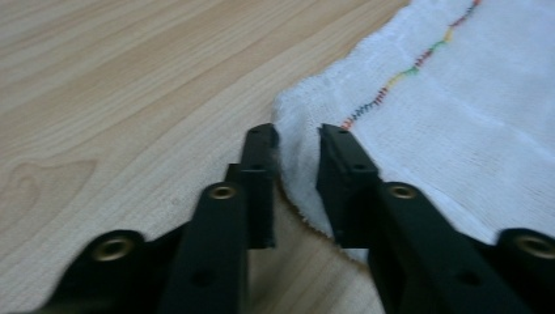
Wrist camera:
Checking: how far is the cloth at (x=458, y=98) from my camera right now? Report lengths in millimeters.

Depth: 128 mm.

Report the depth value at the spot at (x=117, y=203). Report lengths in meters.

I'd say 0.10 m.

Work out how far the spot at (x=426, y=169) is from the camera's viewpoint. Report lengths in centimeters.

Estimated at 10 cm.

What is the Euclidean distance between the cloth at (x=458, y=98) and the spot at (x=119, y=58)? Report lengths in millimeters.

Straight line: 156 mm.

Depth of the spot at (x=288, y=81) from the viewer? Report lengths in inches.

Approximately 5 in.

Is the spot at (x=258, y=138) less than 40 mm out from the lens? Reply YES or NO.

NO.

